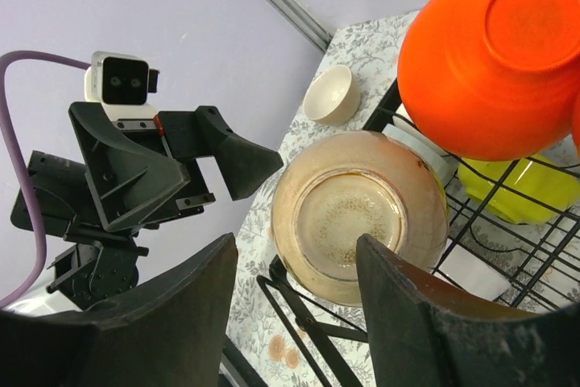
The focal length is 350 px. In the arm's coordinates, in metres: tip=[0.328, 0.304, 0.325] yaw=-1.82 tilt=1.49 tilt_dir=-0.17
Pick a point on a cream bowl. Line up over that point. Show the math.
Cream bowl: pixel (359, 213)
Where the gripper would land: (525, 342)
Error right in the image ≈ 0.009 m (measured in the arm's xy plane; from this camera angle, the point appears left of the landing spot)
Error up in the image ≈ 0.025 m
Image right, in the arm's axes = (cos(yaw), sin(yaw)) = (cos(-1.82), sin(-1.82)) = (-0.247, -0.969)
Image up, in the arm's axes = (-sin(yaw), cos(yaw)) = (0.969, -0.247)
Move = error right × image right + error up × image up = 0.009 × (-0.247, -0.969) + 0.025 × (0.969, -0.247) = (0.022, -0.015) m
Target = tip + move = (0.328, 0.304) + (0.022, -0.015) = (0.350, 0.289) m
Length of the move = √(0.022² + (-0.015)²) = 0.027 m
Already lined up (within 0.02 m)? 0.027 ≥ 0.02, so no
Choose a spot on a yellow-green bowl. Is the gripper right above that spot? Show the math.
Yellow-green bowl: pixel (532, 179)
Where the gripper would land: (525, 342)
Error right in the image ≈ 0.070 m
Error up in the image ≈ 0.112 m
Image right, in the arm's axes = (cos(yaw), sin(yaw)) = (cos(-1.82), sin(-1.82)) = (-0.247, -0.969)
Image up, in the arm's axes = (-sin(yaw), cos(yaw)) = (0.969, -0.247)
Move = error right × image right + error up × image up = 0.070 × (-0.247, -0.969) + 0.112 × (0.969, -0.247) = (0.091, -0.095) m
Target = tip + move = (0.328, 0.304) + (0.091, -0.095) = (0.419, 0.209) m
Length of the move = √(0.091² + (-0.095)²) = 0.132 m
Lined up (within 0.02 m)? 0.132 ≥ 0.02, so no
